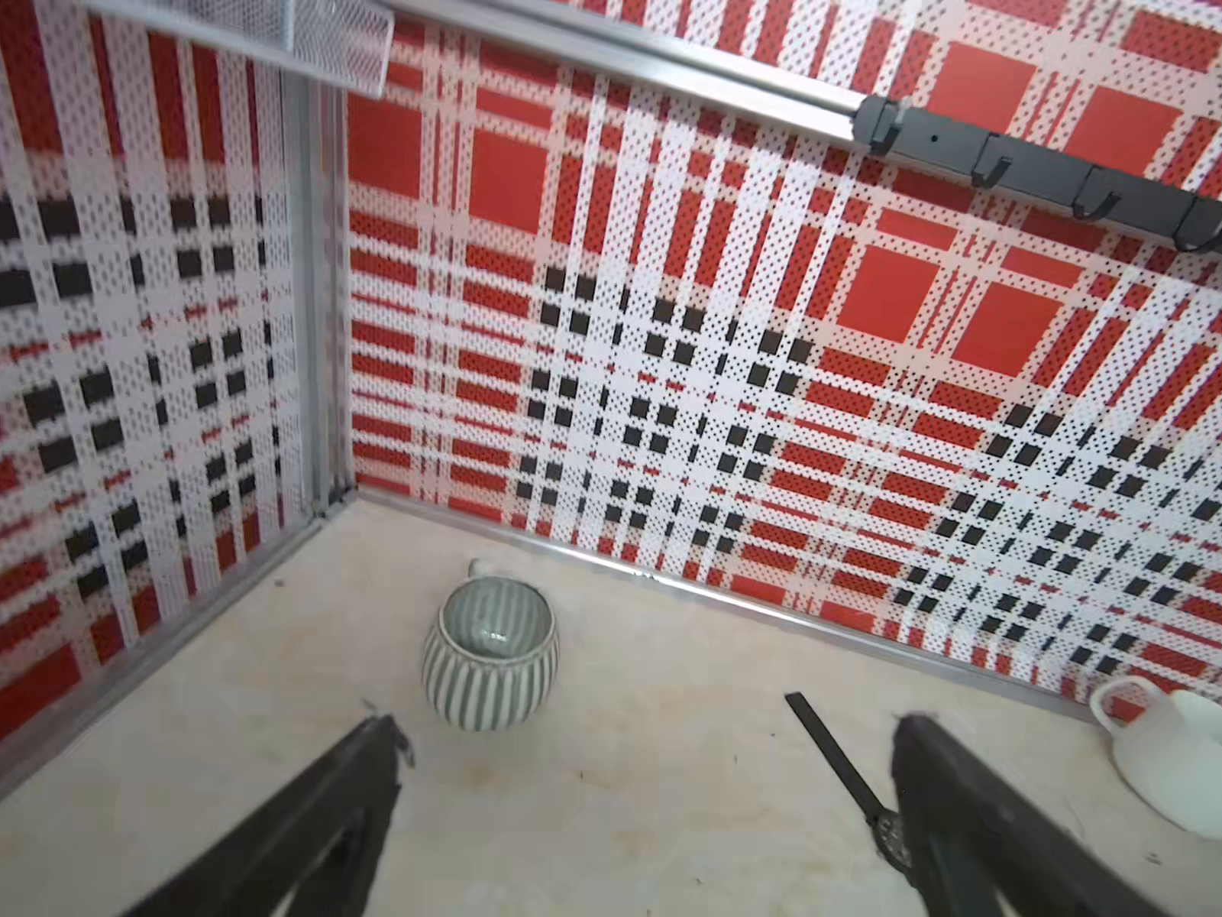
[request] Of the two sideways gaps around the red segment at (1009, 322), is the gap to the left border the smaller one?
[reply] no
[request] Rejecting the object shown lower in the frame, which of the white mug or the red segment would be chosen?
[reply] the red segment
